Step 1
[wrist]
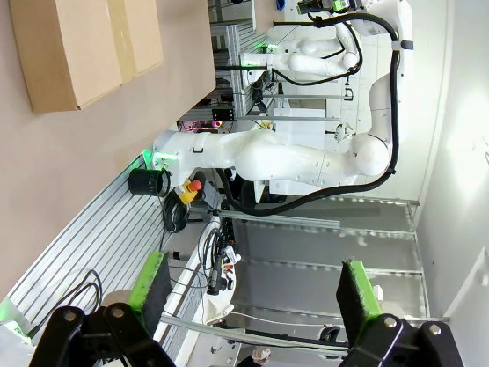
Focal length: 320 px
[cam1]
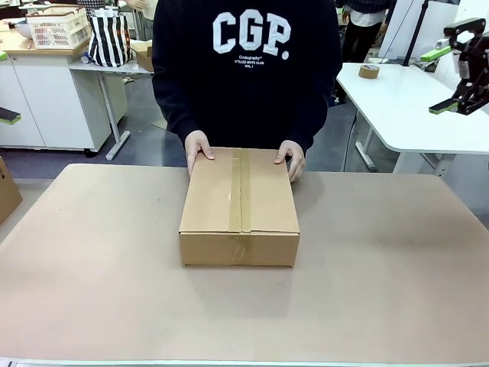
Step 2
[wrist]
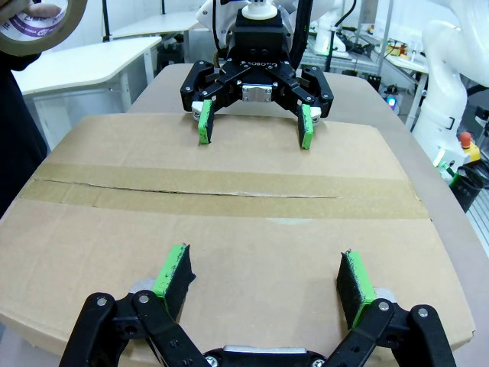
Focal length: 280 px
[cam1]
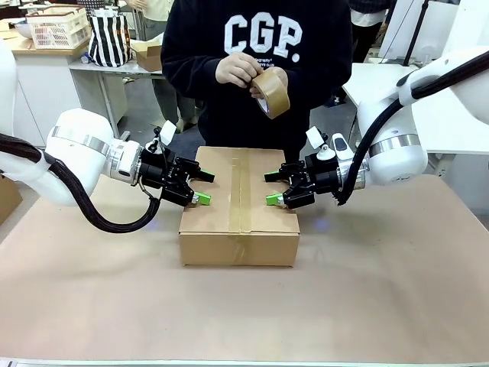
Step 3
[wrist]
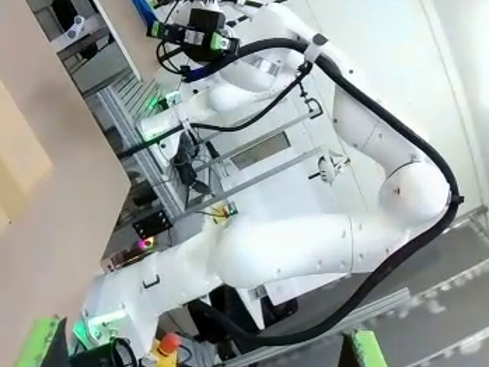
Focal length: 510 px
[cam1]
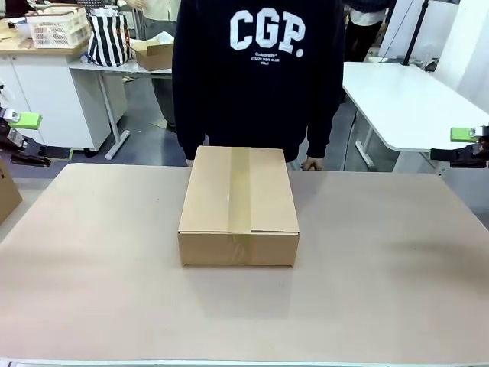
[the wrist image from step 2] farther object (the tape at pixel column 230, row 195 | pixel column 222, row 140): pixel column 222, row 140
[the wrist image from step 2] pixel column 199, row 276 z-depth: 0.14 m
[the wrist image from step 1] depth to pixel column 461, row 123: 2.52 m
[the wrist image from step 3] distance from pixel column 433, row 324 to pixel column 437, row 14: 2.09 m
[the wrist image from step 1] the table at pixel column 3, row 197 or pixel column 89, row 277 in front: the table at pixel column 3, row 197
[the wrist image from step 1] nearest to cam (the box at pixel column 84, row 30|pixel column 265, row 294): the box at pixel column 84, row 30
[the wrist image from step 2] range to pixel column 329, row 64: 1.41 m
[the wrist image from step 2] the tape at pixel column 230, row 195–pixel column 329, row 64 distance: 1.48 m
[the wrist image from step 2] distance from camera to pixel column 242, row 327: 0.12 m
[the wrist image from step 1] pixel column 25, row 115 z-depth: 0.39 m
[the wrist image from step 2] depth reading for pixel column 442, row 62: 0.48 m
